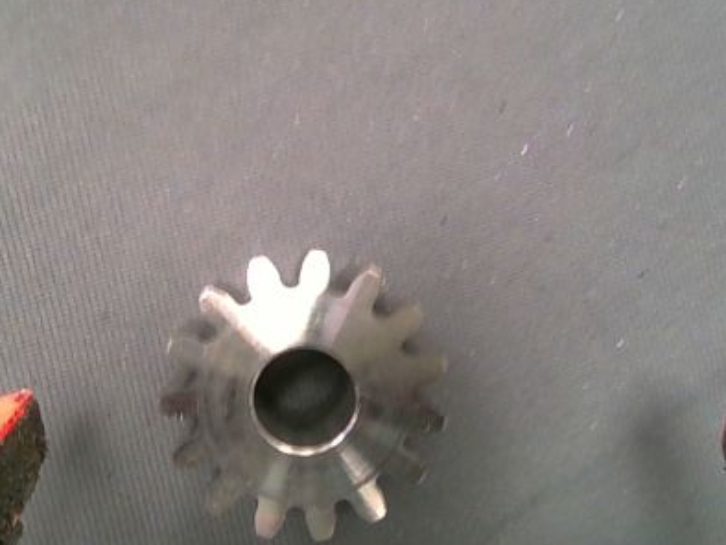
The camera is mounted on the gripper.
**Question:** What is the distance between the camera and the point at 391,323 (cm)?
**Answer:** Roughly 10.4 cm.

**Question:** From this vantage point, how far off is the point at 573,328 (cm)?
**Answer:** Roughly 12.9 cm.

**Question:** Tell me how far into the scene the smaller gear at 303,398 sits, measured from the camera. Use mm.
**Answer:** Maybe 114 mm.

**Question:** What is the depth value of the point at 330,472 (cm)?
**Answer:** That's 10.3 cm.

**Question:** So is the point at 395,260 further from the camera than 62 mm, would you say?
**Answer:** Yes.

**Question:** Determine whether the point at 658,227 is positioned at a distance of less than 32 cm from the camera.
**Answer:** Yes.

